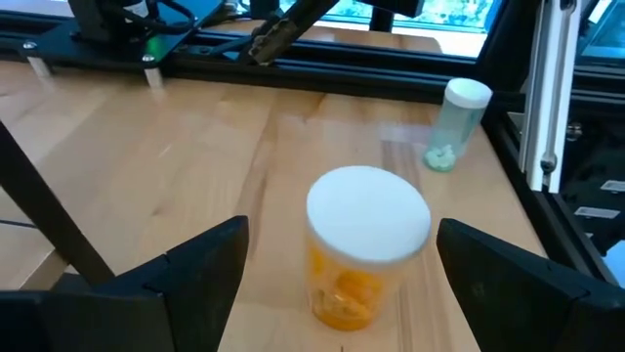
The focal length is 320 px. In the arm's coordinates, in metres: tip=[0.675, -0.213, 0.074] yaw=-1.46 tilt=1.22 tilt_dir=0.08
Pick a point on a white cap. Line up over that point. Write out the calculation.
White cap: at (368, 212)
Where the gripper would land: (344, 233)
Gap right in the image ≈ 0.009 m
Gap up in the image ≈ 0.008 m
Image right, in the arm's axes = (cos(yaw), sin(yaw)) = (cos(-1.46), sin(-1.46)) = (0.111, -0.994)
Image up, in the arm's axes = (-sin(yaw), cos(yaw)) = (0.994, 0.111)
Move = gap right × image right + gap up × image up = 0.009 × (0.111, -0.994) + 0.008 × (0.994, 0.111) = (0.009, -0.008) m
New position = tip + move = (0.675, -0.213) + (0.009, -0.008) = (0.684, -0.221) m
Distance to move = √(0.009² + (-0.008)²) = 0.012 m
Lined up already (within 0.02 m)? 0.012 < 0.02, so yes
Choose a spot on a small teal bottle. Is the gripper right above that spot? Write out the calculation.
Small teal bottle: at (454, 123)
Where the gripper would land: (344, 233)
Gap right in the image ≈ 0.082 m
Gap up in the image ≈ 0.109 m
Image right, in the arm's axes = (cos(yaw), sin(yaw)) = (cos(-1.46), sin(-1.46)) = (0.111, -0.994)
Image up, in the arm's axes = (-sin(yaw), cos(yaw)) = (0.994, 0.111)
Move = gap right × image right + gap up × image up = 0.082 × (0.111, -0.994) + 0.109 × (0.994, 0.111) = (0.117, -0.069) m
New position = tip + move = (0.675, -0.213) + (0.117, -0.069) = (0.792, -0.282) m
Distance to move = √(0.117² + (-0.069)²) = 0.136 m
Lined up (within 0.02 m)? 0.136 ≥ 0.02, so no
